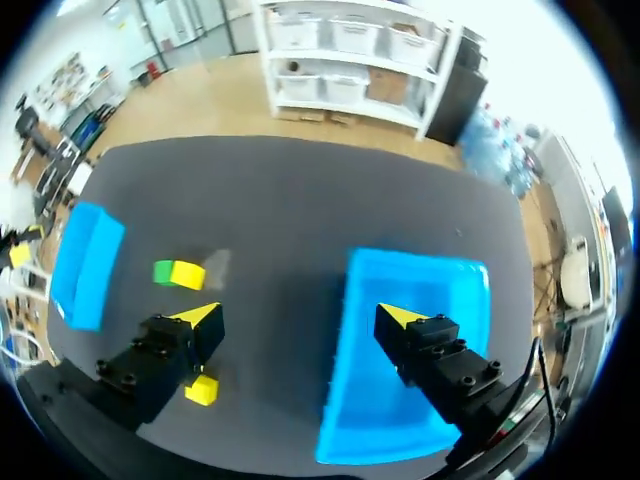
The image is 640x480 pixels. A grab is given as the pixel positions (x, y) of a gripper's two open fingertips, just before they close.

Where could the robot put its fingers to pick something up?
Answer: [[179, 294], [184, 258]]

